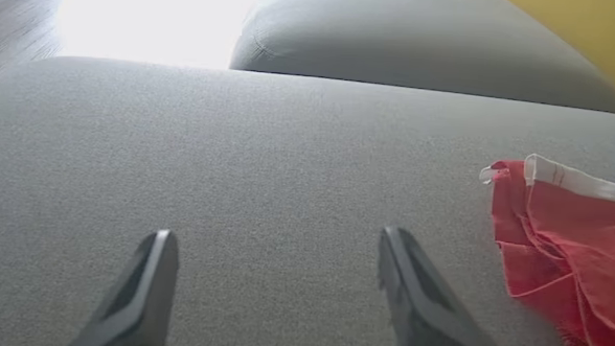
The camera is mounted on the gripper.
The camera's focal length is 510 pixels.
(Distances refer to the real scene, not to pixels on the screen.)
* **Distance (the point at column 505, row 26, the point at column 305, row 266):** 70.7 centimeters
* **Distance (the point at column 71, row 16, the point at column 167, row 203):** 153.9 centimeters
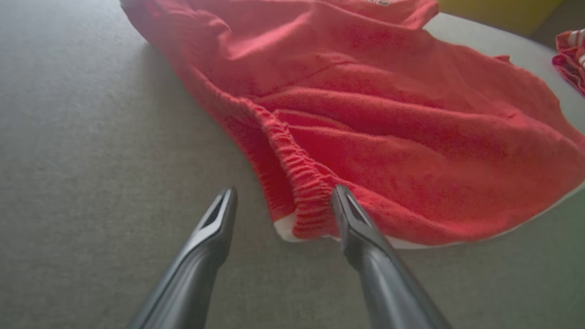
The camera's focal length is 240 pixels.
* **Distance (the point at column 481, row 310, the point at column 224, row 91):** 20.0 centimeters
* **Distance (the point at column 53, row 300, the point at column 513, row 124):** 29.3 centimeters
